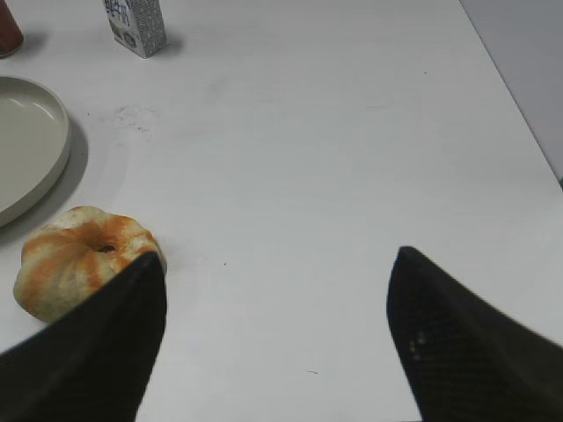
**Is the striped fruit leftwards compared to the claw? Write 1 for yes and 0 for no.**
1

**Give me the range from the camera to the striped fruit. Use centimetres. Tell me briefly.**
32.6 cm from the camera.

